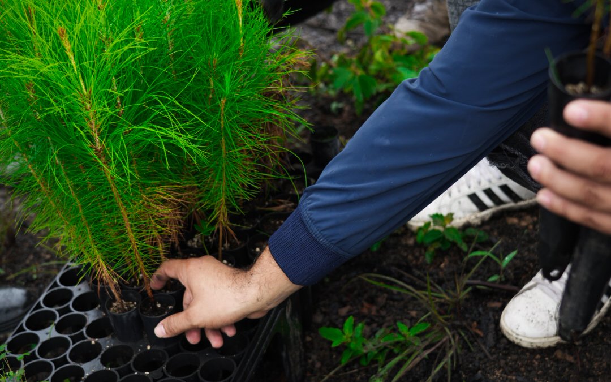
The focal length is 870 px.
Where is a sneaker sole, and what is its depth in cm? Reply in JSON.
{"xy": [481, 214], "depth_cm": 150.3}
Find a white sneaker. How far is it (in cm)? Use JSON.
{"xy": [476, 198], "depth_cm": 151.4}
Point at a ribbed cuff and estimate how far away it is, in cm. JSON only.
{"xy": [302, 252], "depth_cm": 109.1}
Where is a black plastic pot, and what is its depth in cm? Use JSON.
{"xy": [158, 319], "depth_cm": 116.5}
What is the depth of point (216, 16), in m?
1.190
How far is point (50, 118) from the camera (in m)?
1.099
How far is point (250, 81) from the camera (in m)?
1.161
